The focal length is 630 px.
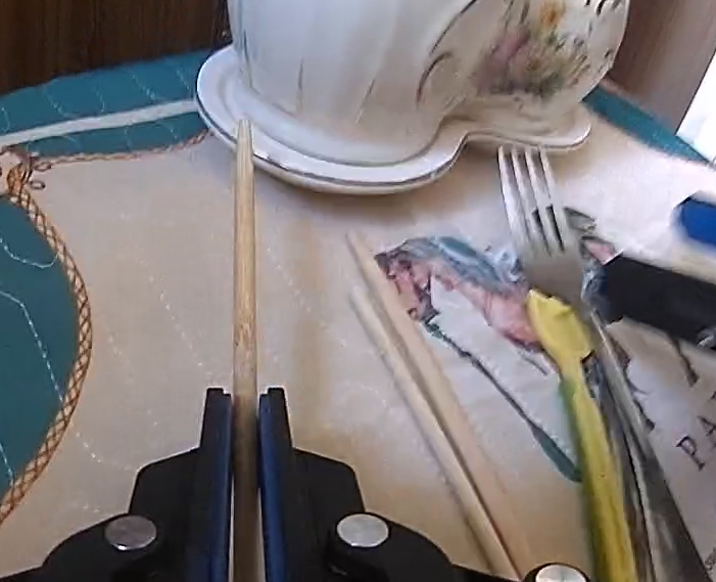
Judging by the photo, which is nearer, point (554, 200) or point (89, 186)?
point (89, 186)

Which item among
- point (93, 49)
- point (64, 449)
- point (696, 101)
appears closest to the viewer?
point (64, 449)

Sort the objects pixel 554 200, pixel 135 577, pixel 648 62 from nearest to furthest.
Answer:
pixel 135 577, pixel 554 200, pixel 648 62

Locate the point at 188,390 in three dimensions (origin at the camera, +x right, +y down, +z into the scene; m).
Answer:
(-0.043, 0.026, 0.156)

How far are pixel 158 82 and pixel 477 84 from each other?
13.1 centimetres

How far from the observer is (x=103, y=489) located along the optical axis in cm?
13.0

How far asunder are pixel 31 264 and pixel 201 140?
89 millimetres

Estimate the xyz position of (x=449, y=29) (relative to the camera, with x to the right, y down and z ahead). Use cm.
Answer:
(2.8, -7.4, 16.8)

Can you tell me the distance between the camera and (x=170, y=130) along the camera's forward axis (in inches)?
8.88

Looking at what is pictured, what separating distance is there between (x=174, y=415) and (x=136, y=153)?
10.6cm

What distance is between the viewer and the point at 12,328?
0.148 m

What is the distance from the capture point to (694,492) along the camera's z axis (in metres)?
0.175

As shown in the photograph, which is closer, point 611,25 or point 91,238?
point 91,238

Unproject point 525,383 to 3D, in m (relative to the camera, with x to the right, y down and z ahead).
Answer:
(0.052, 0.028, 0.189)

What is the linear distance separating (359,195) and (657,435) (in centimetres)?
13.5

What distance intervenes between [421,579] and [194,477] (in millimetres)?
39

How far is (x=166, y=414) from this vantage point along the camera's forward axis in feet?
0.490

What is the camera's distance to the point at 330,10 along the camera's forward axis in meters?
0.161

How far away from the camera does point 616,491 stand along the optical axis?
16.0 cm

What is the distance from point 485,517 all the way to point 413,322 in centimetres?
6.5

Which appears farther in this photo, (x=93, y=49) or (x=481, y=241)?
(x=93, y=49)

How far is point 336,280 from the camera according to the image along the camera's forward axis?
19.6cm

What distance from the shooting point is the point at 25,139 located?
195 mm
